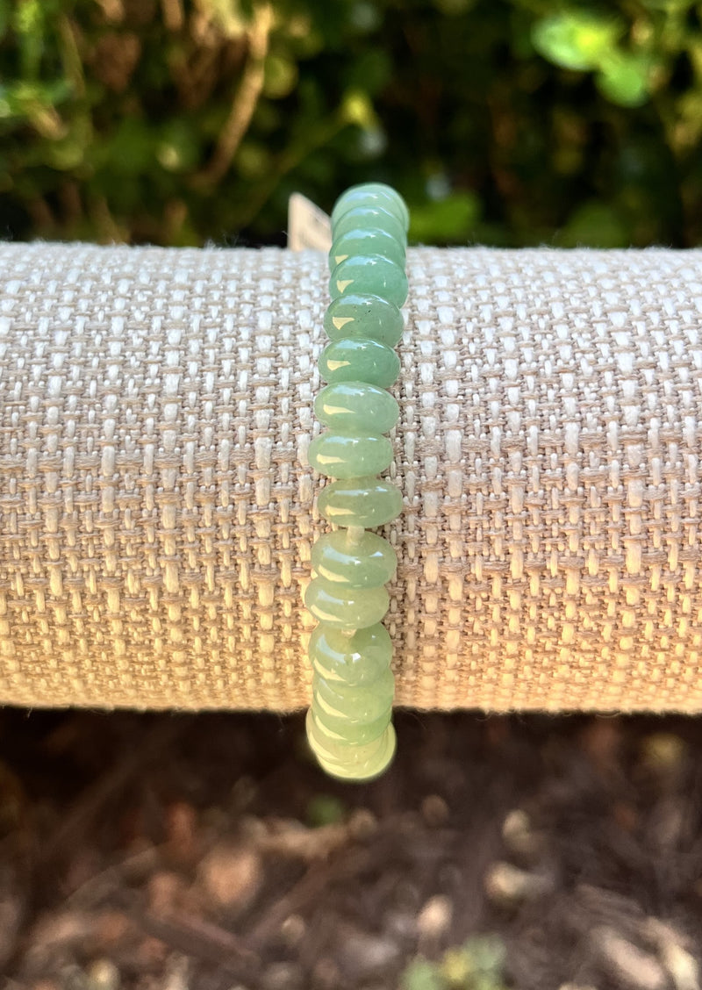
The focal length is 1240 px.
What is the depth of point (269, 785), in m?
0.16
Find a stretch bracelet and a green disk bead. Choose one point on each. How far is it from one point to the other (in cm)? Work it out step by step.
Stretch bracelet: pixel (354, 485), depth ≈ 11.7 cm
Green disk bead: pixel (351, 752), depth ≈ 12.3 cm
Difference across the image ≈ 2.7 cm
Depth difference = 12.3 - 11.7 = 0.6 cm
Distance = √(difference across the image² + depth difference²) = √(2.7² + 0.6²) = 2.8 cm
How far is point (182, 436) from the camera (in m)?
0.12
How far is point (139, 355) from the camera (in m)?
0.12
